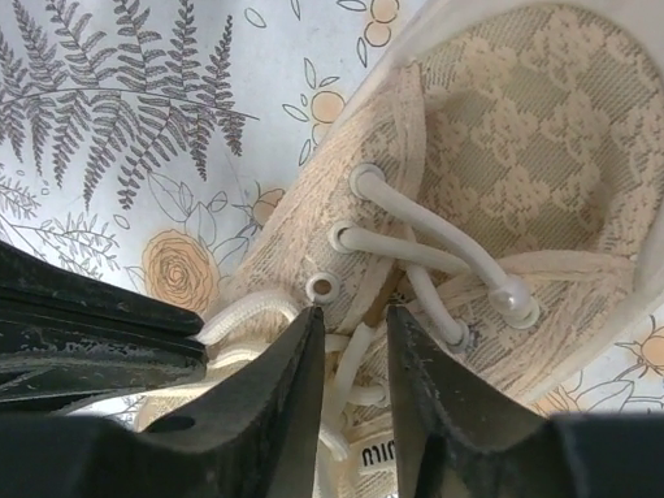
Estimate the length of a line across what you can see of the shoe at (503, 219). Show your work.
Actual size ~ 8.7 cm
Opposite edges: (349, 106), (638, 318)
Apparent size = sqrt((638 - 349)**2 + (318 - 106)**2) = 358 px
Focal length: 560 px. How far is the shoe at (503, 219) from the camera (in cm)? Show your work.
Distance = focal length * actual size / apparent size = 560 * 8.7 / 358 = 13.6 cm
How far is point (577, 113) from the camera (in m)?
0.13
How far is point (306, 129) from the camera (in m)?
0.20
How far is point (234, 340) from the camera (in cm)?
15.0
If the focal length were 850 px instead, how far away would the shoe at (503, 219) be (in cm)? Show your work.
Distance = focal length * actual size / apparent size = 850 * 8.7 / 358 = 20.7 cm
